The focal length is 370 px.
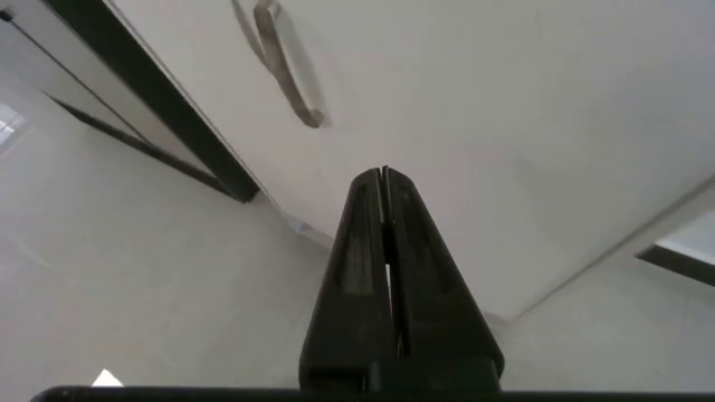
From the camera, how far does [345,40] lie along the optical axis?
0.257 meters

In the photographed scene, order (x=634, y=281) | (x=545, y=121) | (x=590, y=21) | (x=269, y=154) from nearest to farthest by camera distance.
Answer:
(x=590, y=21) < (x=545, y=121) < (x=269, y=154) < (x=634, y=281)

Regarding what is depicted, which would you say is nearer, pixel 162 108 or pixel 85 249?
pixel 162 108

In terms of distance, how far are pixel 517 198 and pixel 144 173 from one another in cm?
126.2

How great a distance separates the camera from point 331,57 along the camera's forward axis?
0.281 metres

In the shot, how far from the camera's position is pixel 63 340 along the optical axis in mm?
1060

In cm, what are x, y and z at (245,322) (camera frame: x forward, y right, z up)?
(95.7, -28.4, -32.1)

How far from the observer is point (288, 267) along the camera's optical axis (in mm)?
992

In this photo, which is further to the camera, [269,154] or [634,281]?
[634,281]

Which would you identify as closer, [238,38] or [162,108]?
[238,38]

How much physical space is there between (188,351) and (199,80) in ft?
2.568

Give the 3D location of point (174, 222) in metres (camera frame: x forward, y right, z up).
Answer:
(1.131, -0.553, -0.072)

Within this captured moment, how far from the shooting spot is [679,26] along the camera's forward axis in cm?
14.9

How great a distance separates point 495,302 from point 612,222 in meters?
0.346

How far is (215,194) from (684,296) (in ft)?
3.980

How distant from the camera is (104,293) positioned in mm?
1090

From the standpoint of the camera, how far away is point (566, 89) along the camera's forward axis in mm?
200

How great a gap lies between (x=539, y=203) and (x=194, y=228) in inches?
40.44

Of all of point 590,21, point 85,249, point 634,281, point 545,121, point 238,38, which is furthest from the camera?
point 85,249

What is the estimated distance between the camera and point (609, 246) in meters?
0.300

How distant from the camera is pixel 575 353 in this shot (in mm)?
770

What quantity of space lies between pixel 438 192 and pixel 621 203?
159mm

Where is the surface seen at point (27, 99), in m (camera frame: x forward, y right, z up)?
(1.556, -1.388, 0.424)
